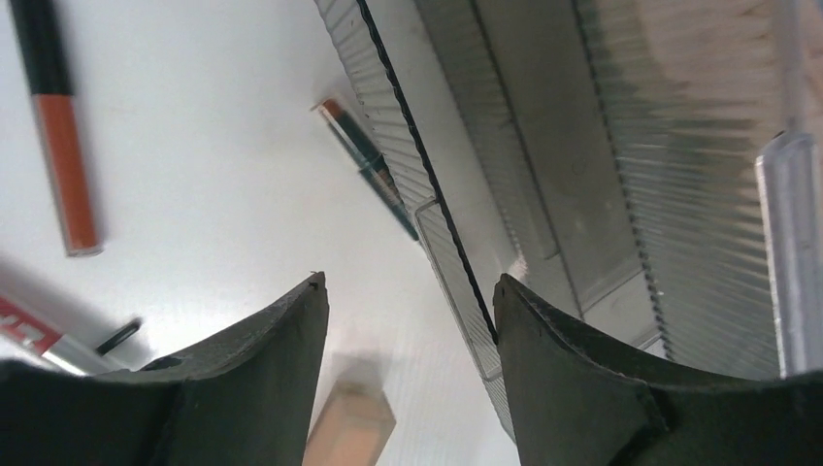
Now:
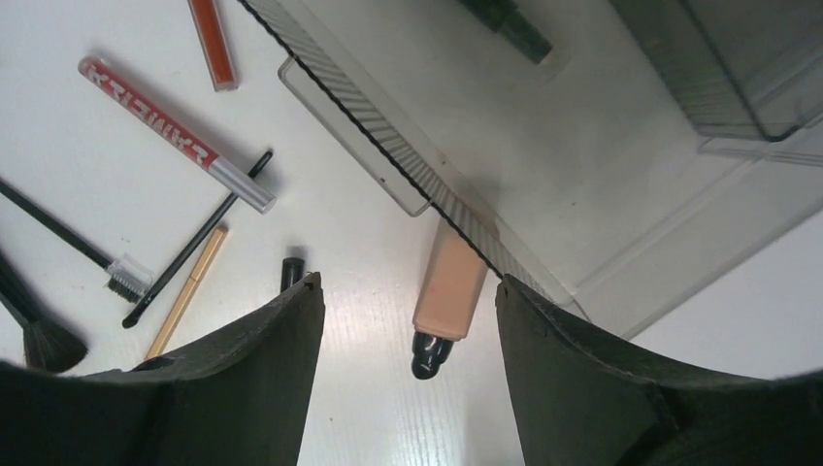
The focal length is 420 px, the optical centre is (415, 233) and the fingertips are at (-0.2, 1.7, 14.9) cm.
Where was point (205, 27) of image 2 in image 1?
[64, 172]
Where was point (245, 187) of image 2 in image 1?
[88, 366]
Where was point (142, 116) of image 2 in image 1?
out of view
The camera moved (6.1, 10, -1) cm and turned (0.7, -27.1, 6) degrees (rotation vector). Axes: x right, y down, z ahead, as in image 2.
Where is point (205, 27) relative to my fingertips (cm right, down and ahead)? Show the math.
Match in image 1: (64, 172)
Lens distortion: small
With the camera's turn undone = (64, 172) rotated by (-0.7, 27.1, -6) degrees = (317, 210)
Shift in y = 210 - 27 = 183 px
Pixels from centre = 210 - 233 = -23 px
Depth = (focal length * move down - pixels from centre * move ahead) / shift = (420 * 10 - (-23) * (-1)) / 183 = (4200 - 23) / 183 = 4177 / 183 = 22.8 cm
Right of the camera: about -11.5 cm
Down from the camera: about -11.3 cm
From the fingertips = (right, down, depth) - fingertips = (-11.5, -11.3, 22.8) - (-0.2, 1.7, 14.9) = (-11.3, -13.0, 7.9) cm
Between the fingers? no
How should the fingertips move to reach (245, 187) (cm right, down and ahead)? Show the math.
Match in image 1: (88, 366)
Lens distortion: small
With the camera's turn undone = (88, 366) rotated by (-0.7, 27.1, -6) degrees = (346, 364)
Shift in y = 364 - 187 = 177 px
Pixels from centre = 364 - 233 = 131 px
Depth = (focal length * move down - pixels from centre * move ahead) / shift = (420 * 10 - 131 * (-1)) / 177 = (4200 - (-131)) / 177 = 4331 / 177 = 24.5 cm
Right of the camera = (x - centre x) * depth / focal length = (245 - 415) * 24.5 / 420 = -9.9 cm
Down from the camera = (y - centre y) * depth / focal length = (187 - 233) * 24.5 / 420 = -2.7 cm
From the fingertips = (right, down, depth) - fingertips = (-9.9, -2.7, 24.5) - (-0.2, 1.7, 14.9) = (-9.7, -4.4, 9.6) cm
Between the fingers? no
